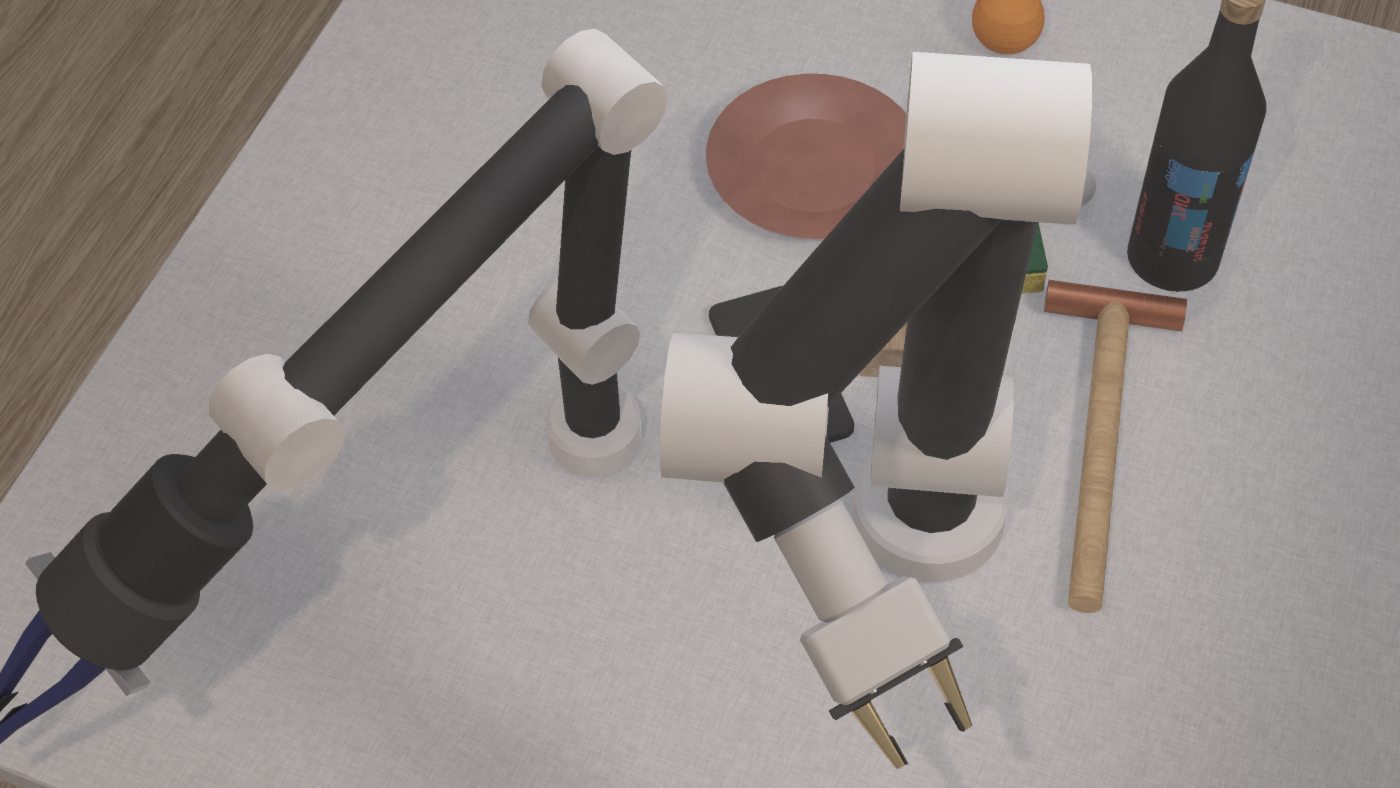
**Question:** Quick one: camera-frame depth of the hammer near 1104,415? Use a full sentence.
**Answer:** The estimated depth of the hammer near 1104,415 from the camera is 1.63 metres.

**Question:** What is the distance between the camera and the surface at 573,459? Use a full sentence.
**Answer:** The surface at 573,459 lies at roughly 1.61 metres from the camera.

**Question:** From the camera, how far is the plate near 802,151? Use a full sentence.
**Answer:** Relative to the camera, the plate near 802,151 sits at a depth of 1.81 metres.

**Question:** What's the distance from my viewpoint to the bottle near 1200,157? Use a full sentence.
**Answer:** The bottle near 1200,157 is at a depth of 1.59 metres.

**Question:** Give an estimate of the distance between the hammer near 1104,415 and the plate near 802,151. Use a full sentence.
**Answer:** The direct distance between the hammer near 1104,415 and the plate near 802,151 works out to 0.37 metres.

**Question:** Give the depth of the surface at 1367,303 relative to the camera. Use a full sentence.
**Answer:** The estimated depth of the surface at 1367,303 from the camera is 1.72 metres.

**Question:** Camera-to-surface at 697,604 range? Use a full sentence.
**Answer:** From the viewpoint of this photo, the surface at 697,604 is 1.57 metres away.

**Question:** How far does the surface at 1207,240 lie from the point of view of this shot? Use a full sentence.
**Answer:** The distance from the camera to the surface at 1207,240 is 1.67 metres.

